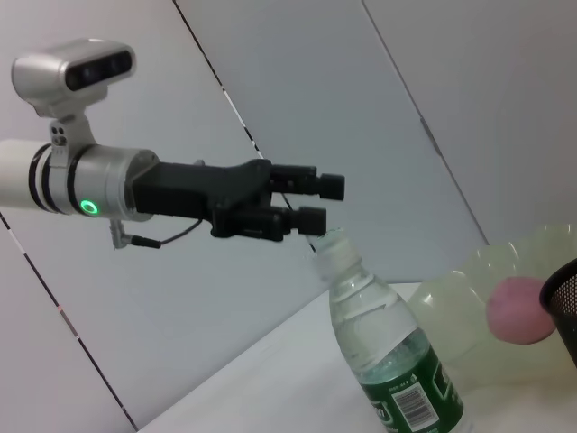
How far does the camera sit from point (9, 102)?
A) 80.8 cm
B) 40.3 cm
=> A
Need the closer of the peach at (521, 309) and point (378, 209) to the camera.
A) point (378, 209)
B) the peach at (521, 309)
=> B
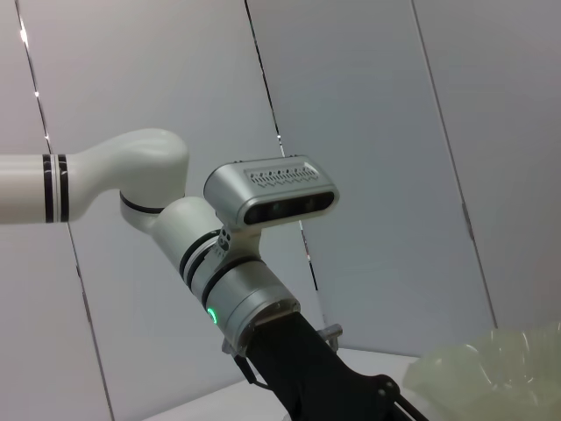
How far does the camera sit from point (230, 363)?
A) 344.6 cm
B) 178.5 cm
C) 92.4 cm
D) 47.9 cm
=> C
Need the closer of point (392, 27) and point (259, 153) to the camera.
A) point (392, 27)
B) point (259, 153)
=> A
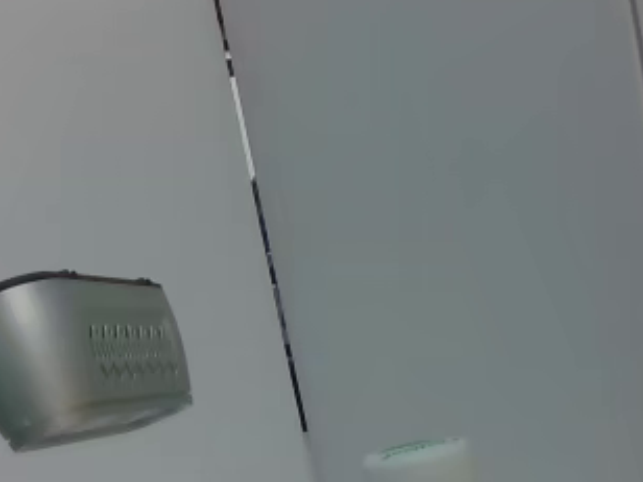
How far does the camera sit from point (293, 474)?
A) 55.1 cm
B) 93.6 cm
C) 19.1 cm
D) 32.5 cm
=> B
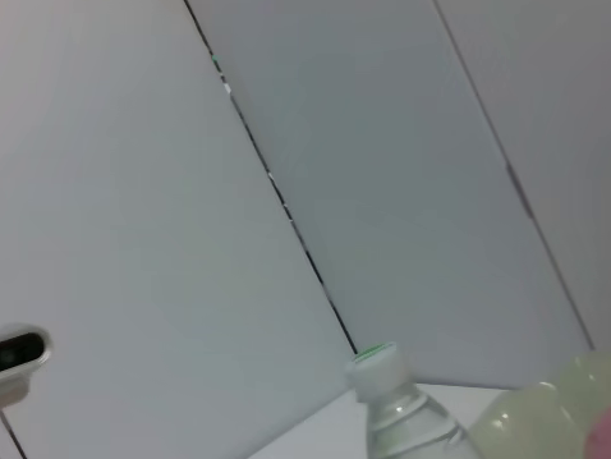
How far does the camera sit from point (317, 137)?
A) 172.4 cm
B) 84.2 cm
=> B
